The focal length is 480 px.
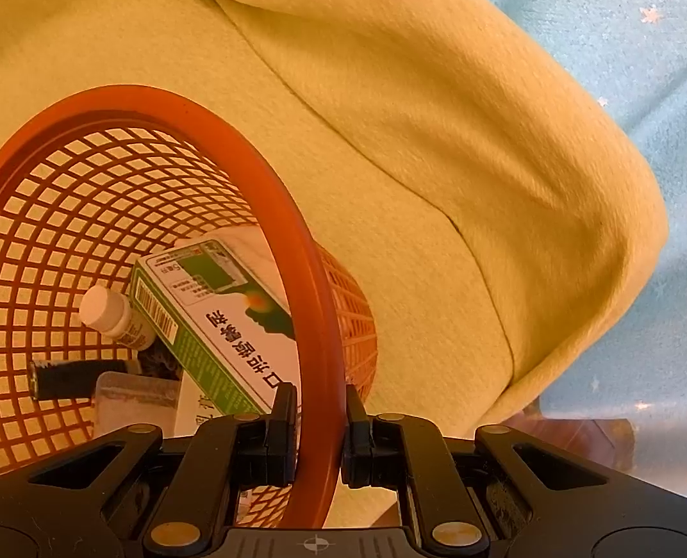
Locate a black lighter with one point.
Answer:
(80, 378)

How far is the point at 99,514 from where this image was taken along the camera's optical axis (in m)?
0.06

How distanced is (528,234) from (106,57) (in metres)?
0.41

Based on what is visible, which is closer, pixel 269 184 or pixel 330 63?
pixel 269 184

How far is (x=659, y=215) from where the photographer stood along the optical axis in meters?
0.27

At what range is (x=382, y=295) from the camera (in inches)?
14.79

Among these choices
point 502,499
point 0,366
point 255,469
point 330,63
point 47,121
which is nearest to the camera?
point 502,499

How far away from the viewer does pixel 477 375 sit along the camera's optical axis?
0.38 metres

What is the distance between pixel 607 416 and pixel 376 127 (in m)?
0.50

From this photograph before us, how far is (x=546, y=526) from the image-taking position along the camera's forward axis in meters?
0.06

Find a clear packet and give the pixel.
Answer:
[138, 402]

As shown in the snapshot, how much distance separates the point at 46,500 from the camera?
55 mm

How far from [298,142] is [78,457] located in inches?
14.12

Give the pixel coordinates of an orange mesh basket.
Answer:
[16, 197]

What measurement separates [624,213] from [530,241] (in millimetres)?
94

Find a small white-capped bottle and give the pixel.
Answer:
(112, 316)

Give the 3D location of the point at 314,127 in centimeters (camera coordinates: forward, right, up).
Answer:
(40.6, -2.4, 13.4)

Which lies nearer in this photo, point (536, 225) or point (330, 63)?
point (536, 225)

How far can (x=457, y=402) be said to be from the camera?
1.217 feet

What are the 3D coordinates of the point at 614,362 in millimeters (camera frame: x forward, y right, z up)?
(541, 352, -107)

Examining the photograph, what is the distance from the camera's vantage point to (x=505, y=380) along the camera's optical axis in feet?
1.31
